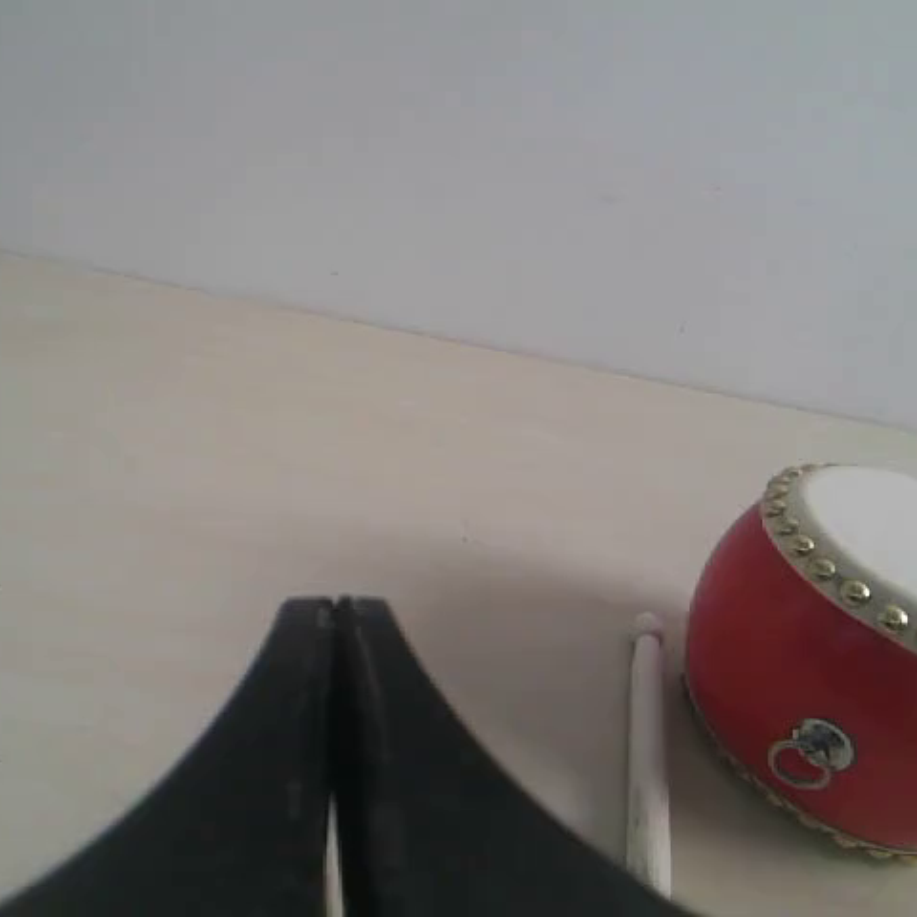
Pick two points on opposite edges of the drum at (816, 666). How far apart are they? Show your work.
Actual size ~ 13.6 cm
Edges: (816, 465), (816, 830)
Size in the image = 830 - 465 = 365 px
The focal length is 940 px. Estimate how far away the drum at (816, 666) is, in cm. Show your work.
Distance = focal length * actual size / size in the image = 940 * 13.6 / 365 = 35.0 cm
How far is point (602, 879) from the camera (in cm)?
6.3
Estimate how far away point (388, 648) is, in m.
0.102
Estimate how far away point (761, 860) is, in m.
0.342
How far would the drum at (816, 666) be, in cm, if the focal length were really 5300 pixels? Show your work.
Distance = focal length * actual size / size in the image = 5300 * 13.6 / 365 = 197.5 cm
